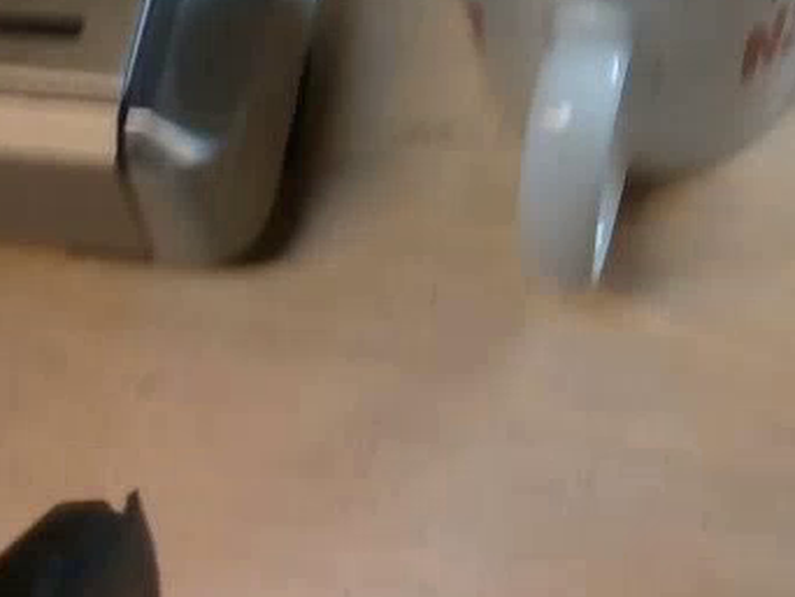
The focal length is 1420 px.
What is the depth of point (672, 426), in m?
0.320
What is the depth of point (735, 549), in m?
0.309
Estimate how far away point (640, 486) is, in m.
0.316
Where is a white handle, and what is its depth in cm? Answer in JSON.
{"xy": [573, 166], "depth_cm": 25.9}
